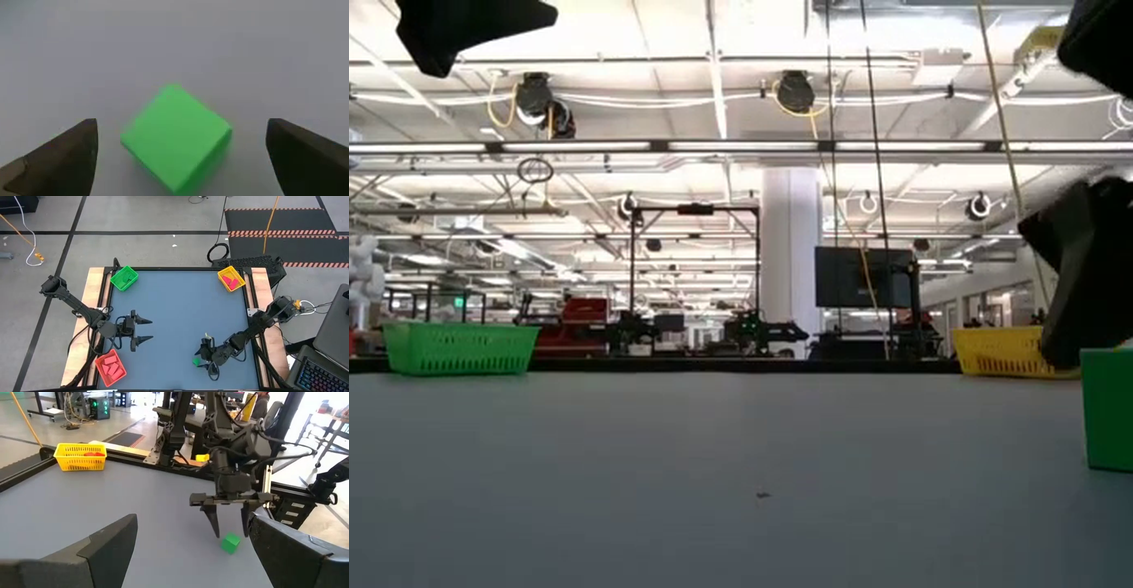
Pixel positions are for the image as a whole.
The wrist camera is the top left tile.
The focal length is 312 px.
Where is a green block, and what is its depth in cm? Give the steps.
Pixel: (177, 139)
Opposite edges: (151, 172), (204, 105)
Apparent size = √((204 - 151)² + (172 - 105)²) = 85 px
Actual size ≈ 3.3 cm
Distance from the camera = focal length × actual size / apparent size = 312 × 3.3 / 85 = 12.1 cm
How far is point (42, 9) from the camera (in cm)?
21.2
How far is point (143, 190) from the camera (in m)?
0.143
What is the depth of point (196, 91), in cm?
16.2
